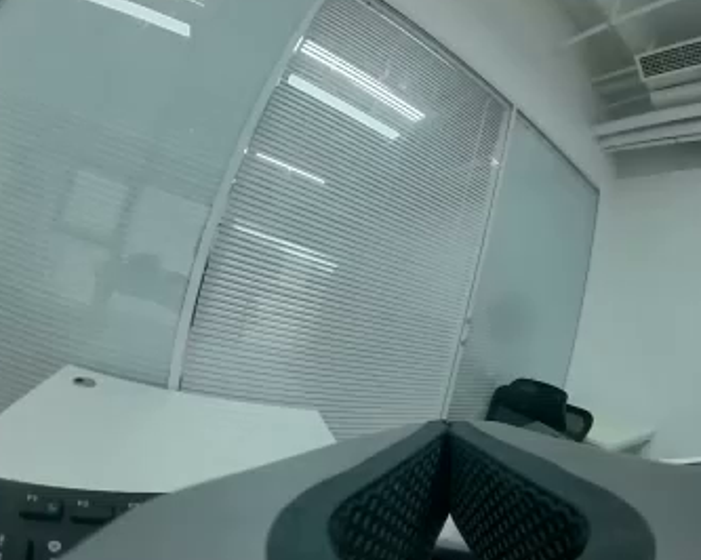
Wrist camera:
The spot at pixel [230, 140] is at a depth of 94.7 cm.
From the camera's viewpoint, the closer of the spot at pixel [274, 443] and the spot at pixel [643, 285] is the spot at pixel [274, 443].
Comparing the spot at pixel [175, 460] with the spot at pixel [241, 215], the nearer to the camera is the spot at pixel [175, 460].
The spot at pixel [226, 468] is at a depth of 62.0 cm.
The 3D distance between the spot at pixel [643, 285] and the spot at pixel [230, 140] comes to 225.8 cm.
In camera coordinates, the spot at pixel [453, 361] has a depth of 132.3 cm.
